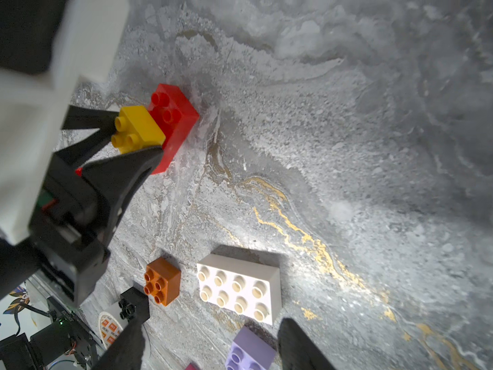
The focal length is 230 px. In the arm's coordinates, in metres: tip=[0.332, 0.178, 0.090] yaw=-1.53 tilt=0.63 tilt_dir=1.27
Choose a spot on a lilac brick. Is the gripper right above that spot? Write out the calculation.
Lilac brick: pixel (251, 355)
Spot straight below the gripper: (283, 251)
Offset right in the image ~ -0.013 m
Offset up in the image ~ -0.082 m
Image right, in the arm's axes = (cos(yaw), sin(yaw)) = (cos(-1.53), sin(-1.53)) = (0.041, -0.999)
Image up, in the arm's axes = (-sin(yaw), cos(yaw)) = (0.999, 0.041)
Move = offset right * image right + offset up * image up = -0.013 * (0.041, -0.999) + (-0.082) * (0.999, 0.041) = (-0.082, 0.010) m
New position = tip + move = (0.332, 0.178) + (-0.082, 0.010) = (0.250, 0.188) m
Distance to move = sqrt((-0.082)**2 + 0.010**2) = 0.083 m
Lined up (within 0.02 m)? 0.083 >= 0.02, so no
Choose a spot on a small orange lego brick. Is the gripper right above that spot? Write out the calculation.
Small orange lego brick: pixel (162, 273)
Spot straight below the gripper: (283, 251)
Offset right in the image ~ -0.112 m
Offset up in the image ~ -0.050 m
Image right, in the arm's axes = (cos(yaw), sin(yaw)) = (cos(-1.53), sin(-1.53)) = (0.041, -0.999)
Image up, in the arm's axes = (-sin(yaw), cos(yaw)) = (0.999, 0.041)
Move = offset right * image right + offset up * image up = -0.112 * (0.041, -0.999) + (-0.050) * (0.999, 0.041) = (-0.055, 0.110) m
New position = tip + move = (0.332, 0.178) + (-0.055, 0.110) = (0.277, 0.288) m
Distance to move = sqrt((-0.055)**2 + 0.110**2) = 0.123 m
Lined up (within 0.02 m)? 0.123 >= 0.02, so no
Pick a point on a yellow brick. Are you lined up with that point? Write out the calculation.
Yellow brick: pixel (139, 133)
Spot straight below the gripper: (283, 251)
Offset right in the image ~ -0.098 m
Offset up in the image ~ 0.074 m
Image right, in the arm's axes = (cos(yaw), sin(yaw)) = (cos(-1.53), sin(-1.53)) = (0.041, -0.999)
Image up, in the arm's axes = (-sin(yaw), cos(yaw)) = (0.999, 0.041)
Move = offset right * image right + offset up * image up = -0.098 * (0.041, -0.999) + 0.074 * (0.999, 0.041) = (0.070, 0.101) m
New position = tip + move = (0.332, 0.178) + (0.070, 0.101) = (0.402, 0.279) m
Distance to move = sqrt(0.070**2 + 0.101**2) = 0.123 m
Lined up (within 0.02 m)? 0.123 >= 0.02, so no
